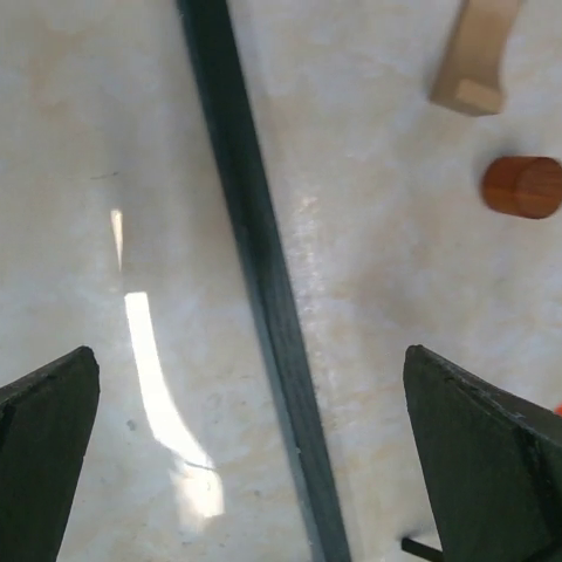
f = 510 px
How far back from the lens is the wooden block at (468, 93)? 22.7 cm.
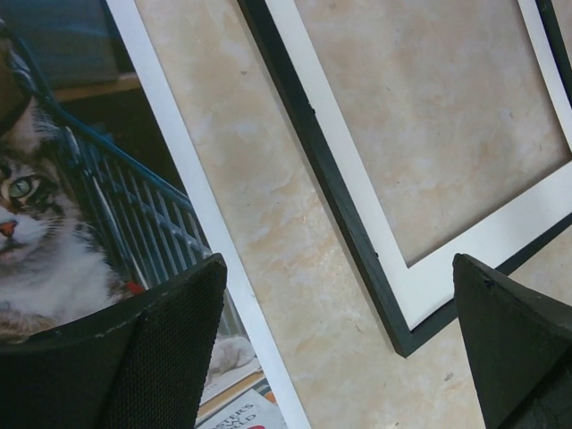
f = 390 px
How far back from the lens is the thin white strip at (173, 129)? 27.1 cm.
